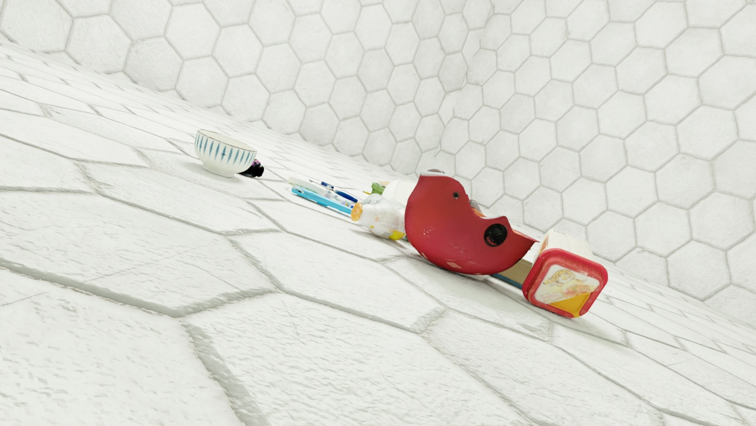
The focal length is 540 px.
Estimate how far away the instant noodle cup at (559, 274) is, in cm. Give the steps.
Edges: (583, 240), (550, 311)
Physical span ≈ 13.5 cm
Apparent span = sqrt((583 - 550)^2 + (311 - 240)^2) = 78 px
Distance = focal length * physical span / apparent span = 540 * 13.5 / 78 = 93.5 cm
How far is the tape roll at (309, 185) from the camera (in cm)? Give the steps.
Edges: (288, 179), (326, 191)
Physical span ≈ 8.6 cm
Apparent span = sqrt((326 - 288)^2 + (191 - 179)^2) = 40 px
Distance = focal length * physical span / apparent span = 540 * 8.6 / 40 = 116.1 cm
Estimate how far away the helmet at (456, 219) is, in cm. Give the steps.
Edges: (412, 190), (514, 265)
Physical span ≈ 21.9 cm
Apparent span = sqrt((514 - 412)^2 + (265 - 190)^2) = 127 px
Distance = focal length * physical span / apparent span = 540 * 21.9 / 127 = 93.1 cm
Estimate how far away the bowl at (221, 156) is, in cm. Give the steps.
Edges: (194, 143), (252, 163)
Physical span ≈ 11.8 cm
Apparent span = sqrt((252 - 194)^2 + (163 - 143)^2) = 61 px
Distance = focal length * physical span / apparent span = 540 * 11.8 / 61 = 104.5 cm
